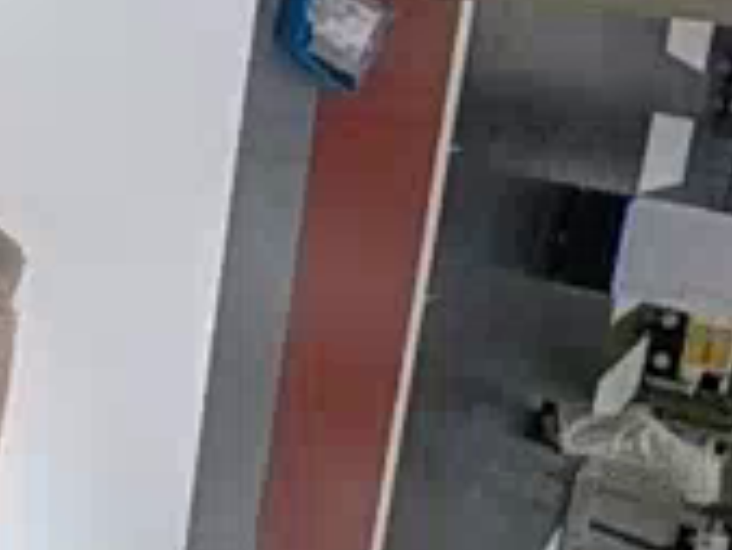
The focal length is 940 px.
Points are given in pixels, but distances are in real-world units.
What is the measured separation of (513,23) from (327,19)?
5.411ft

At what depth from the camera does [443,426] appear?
3.750m

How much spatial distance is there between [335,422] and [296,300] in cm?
55.5

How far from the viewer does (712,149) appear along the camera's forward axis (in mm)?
9253

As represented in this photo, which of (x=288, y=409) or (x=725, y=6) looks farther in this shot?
(x=288, y=409)

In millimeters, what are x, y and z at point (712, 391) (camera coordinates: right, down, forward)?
(3031, 1021, 8632)

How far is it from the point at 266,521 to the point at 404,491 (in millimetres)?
1077

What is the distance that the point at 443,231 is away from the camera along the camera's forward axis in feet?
10.769

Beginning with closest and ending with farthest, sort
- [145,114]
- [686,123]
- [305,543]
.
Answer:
[145,114] < [305,543] < [686,123]

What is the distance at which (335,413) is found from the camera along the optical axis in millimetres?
2800

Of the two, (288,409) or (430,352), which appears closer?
(288,409)

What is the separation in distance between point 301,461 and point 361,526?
26.28 inches

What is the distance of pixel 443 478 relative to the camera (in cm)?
393.5

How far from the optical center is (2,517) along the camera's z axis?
442mm

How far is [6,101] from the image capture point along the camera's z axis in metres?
0.385

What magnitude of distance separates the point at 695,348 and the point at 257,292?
695.5 centimetres

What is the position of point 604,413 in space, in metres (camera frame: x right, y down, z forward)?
(1.623, 0.948, 6.701)

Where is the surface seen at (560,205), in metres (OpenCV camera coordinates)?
(0.941, -0.345, 4.684)

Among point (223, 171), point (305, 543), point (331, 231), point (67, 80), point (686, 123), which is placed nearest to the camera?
point (67, 80)

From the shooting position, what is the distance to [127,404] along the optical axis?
51.2 centimetres

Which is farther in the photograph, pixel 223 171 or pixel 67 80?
pixel 223 171

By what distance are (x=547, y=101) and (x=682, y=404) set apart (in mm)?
5216

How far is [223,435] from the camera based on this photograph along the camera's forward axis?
2.230 m
